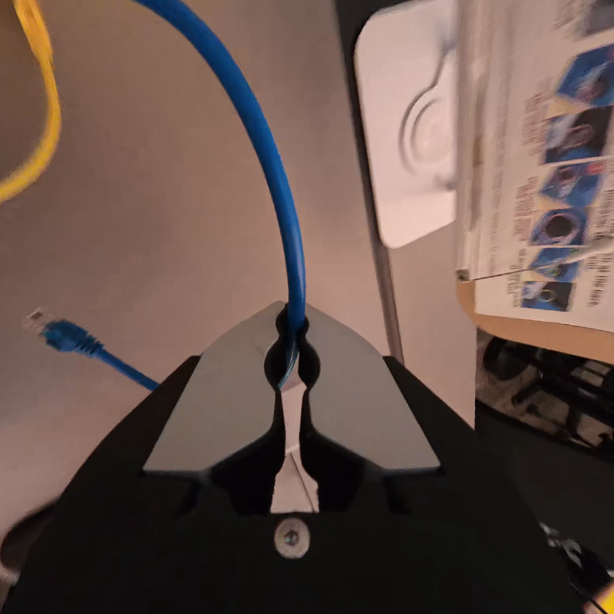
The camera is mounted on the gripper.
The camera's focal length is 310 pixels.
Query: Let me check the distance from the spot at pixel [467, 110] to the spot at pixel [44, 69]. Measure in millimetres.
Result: 294 millimetres
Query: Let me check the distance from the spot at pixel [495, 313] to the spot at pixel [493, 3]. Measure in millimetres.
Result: 217 millimetres
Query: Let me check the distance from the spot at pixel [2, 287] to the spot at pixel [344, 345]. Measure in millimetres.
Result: 315 millimetres
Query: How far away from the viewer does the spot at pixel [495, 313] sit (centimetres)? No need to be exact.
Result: 29 centimetres
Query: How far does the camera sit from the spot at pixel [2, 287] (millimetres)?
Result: 255 millimetres
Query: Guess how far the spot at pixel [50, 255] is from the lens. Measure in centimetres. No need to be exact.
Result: 26 centimetres
